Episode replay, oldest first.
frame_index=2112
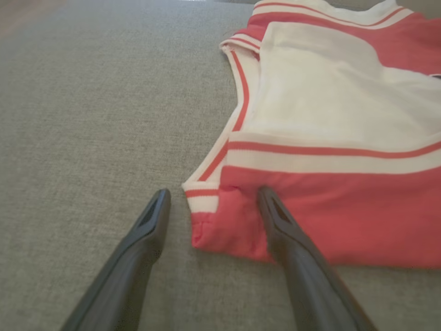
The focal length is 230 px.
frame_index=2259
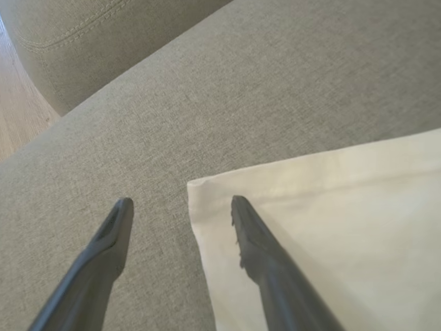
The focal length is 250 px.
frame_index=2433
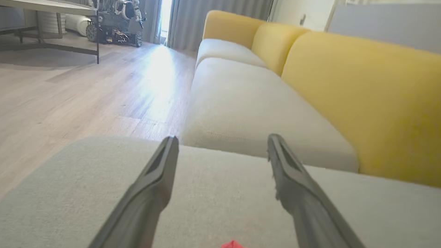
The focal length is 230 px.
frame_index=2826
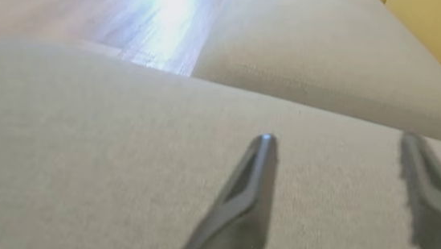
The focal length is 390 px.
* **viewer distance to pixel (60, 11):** 1472 mm
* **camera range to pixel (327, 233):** 281 mm
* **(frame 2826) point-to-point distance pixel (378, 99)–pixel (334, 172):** 339 mm
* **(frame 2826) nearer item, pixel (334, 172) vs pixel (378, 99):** Pixel (334, 172)
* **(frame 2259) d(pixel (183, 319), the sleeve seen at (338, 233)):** 76 mm
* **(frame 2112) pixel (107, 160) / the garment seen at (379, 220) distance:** 135 mm
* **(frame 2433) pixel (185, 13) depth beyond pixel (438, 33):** 2555 mm
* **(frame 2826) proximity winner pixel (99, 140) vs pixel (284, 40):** Pixel (99, 140)
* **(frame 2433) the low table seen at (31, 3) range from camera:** 1481 mm
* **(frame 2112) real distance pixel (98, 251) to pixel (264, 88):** 125 mm
